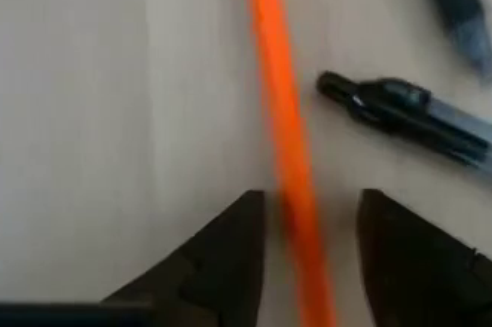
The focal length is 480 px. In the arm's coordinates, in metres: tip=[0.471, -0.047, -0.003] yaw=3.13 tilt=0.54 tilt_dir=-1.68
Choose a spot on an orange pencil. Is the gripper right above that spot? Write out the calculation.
Orange pencil: at (280, 124)
Going straight down, the gripper lands at: (313, 212)
Offset right in the image ≈ -0.008 m
Offset up in the image ≈ 0.020 m
Image right, in the arm's axes = (cos(yaw), sin(yaw)) = (cos(3.13), sin(3.13)) = (-1.000, 0.012)
Image up, in the arm's axes = (-sin(yaw), cos(yaw)) = (-0.012, -1.000)
Move = offset right * image right + offset up * image up = -0.008 * (-1.000, 0.012) + 0.020 * (-0.012, -1.000) = (0.008, -0.020) m
Target = tip + move = (0.471, -0.047) + (0.008, -0.020) = (0.479, -0.067) m
Distance to move = sqrt(0.008^2 + (-0.020)^2) = 0.022 m
Lined up (within 0.02 m)? 0.022 >= 0.02, so no
